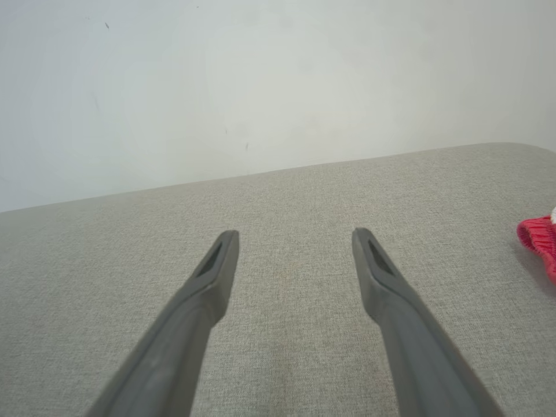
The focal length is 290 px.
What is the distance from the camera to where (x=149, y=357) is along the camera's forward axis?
63 mm

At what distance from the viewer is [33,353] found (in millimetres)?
212

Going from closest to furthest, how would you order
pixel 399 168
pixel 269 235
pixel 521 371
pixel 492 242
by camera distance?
pixel 521 371, pixel 492 242, pixel 269 235, pixel 399 168

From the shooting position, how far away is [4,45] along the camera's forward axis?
0.563 m

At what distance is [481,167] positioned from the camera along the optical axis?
33.0 cm

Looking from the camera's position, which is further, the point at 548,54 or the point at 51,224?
the point at 548,54

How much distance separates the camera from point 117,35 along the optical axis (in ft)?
1.766

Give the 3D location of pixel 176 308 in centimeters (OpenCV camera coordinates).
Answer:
(-2.8, 2.7, 7.8)

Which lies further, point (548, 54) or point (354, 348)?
point (548, 54)

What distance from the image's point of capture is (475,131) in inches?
21.26

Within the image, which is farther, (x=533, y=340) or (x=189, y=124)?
(x=189, y=124)

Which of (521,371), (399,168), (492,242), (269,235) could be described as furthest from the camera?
(399,168)

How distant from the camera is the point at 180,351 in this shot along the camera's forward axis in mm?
67

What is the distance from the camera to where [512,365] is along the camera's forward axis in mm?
135

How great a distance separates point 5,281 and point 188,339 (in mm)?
340

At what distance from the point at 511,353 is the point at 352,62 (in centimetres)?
50.8

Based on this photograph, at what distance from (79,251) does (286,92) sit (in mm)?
419

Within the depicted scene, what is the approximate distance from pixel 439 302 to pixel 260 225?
0.591ft

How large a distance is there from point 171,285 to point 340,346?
0.149 metres

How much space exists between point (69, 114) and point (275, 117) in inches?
16.29

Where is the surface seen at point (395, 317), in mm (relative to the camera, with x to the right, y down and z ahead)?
(31, 29, 70)

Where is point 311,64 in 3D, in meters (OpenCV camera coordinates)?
(0.061, -0.259, 0.523)

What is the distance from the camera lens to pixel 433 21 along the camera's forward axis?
0.469 metres
